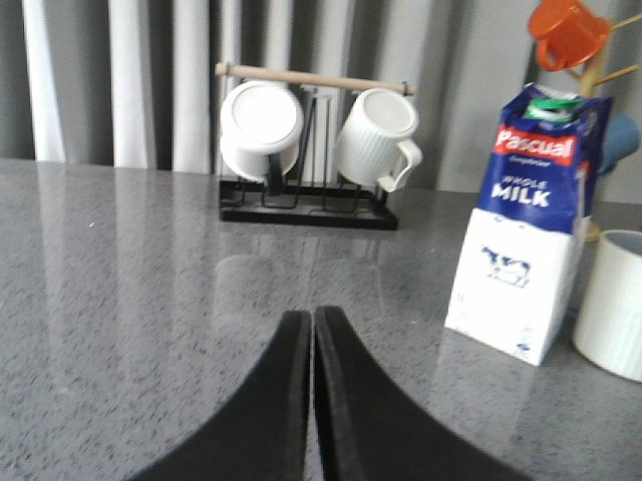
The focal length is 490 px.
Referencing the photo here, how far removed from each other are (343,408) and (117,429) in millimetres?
240

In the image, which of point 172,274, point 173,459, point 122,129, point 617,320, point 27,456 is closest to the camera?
point 173,459

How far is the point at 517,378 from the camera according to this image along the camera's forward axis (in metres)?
0.36

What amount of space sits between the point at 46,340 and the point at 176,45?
487 mm

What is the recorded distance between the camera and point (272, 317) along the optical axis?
393mm

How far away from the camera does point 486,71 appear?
786 mm

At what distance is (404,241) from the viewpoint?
59.2 centimetres

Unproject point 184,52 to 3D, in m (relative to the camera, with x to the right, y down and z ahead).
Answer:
(-0.192, -0.232, 0.693)

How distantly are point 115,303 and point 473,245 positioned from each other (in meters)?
0.28

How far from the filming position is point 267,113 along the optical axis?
52.3cm

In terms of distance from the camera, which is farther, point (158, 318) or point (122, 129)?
point (122, 129)

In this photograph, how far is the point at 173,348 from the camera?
1.114 ft

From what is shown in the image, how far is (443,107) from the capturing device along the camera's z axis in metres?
0.81

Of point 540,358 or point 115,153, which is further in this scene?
point 115,153

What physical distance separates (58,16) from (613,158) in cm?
77.8

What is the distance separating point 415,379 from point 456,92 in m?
0.58

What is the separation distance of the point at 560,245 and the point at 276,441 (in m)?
0.32

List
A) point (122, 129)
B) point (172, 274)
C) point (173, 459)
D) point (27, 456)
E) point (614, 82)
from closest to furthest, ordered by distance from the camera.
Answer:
1. point (173, 459)
2. point (27, 456)
3. point (172, 274)
4. point (122, 129)
5. point (614, 82)

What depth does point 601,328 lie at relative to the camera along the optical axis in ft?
1.24

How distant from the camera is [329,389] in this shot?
0.08 m

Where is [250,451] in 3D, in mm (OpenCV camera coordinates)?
(-9, 30, 63)

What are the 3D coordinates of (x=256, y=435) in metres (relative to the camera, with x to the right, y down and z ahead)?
(-0.009, 0.029, 0.067)

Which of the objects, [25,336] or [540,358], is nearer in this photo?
[25,336]
